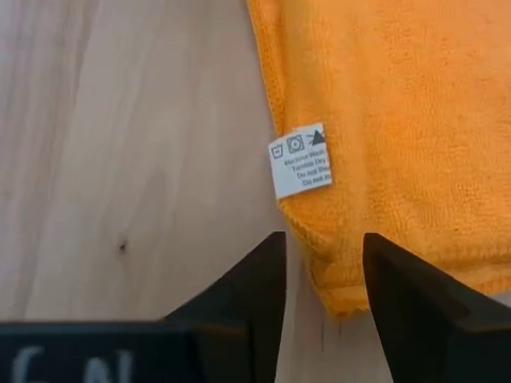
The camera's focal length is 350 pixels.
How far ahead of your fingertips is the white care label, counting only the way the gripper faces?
2.4 cm

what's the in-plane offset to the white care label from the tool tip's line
1.0 cm left, 2.3 cm up

